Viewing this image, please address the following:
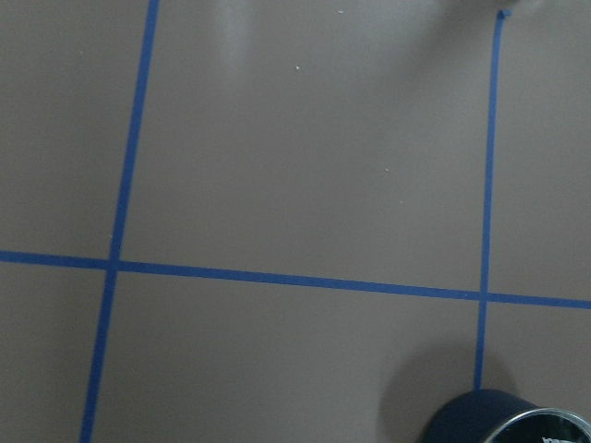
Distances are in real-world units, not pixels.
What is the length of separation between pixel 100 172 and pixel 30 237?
0.279 feet

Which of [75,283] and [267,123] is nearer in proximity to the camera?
[75,283]

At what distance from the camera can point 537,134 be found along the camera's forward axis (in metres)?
0.523

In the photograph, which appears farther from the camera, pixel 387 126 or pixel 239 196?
pixel 387 126

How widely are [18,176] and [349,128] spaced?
327mm

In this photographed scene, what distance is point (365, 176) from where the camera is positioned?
0.469 meters

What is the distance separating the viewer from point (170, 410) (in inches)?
16.05

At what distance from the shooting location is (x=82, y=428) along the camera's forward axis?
1.276 ft

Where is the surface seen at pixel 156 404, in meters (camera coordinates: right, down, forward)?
(-0.131, 0.172, 0.405)

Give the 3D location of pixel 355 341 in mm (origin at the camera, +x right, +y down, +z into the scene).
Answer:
(63, 125, 455)

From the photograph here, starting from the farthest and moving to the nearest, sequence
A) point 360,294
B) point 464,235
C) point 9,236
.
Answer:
point 464,235, point 360,294, point 9,236

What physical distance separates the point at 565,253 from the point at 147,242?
0.485 m

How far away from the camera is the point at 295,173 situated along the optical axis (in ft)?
1.481

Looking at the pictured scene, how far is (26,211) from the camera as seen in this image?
391mm

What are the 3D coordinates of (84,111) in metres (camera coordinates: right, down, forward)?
(-0.201, -0.107, 0.408)

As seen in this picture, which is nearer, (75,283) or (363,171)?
(75,283)

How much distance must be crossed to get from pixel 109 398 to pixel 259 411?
0.143m

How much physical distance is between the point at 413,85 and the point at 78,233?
38.6 cm

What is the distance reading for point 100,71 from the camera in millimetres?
414

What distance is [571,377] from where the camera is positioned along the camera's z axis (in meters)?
0.513

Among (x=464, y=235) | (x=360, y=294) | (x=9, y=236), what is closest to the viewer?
(x=9, y=236)

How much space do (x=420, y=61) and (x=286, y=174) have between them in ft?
0.687

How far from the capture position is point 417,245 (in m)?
0.478
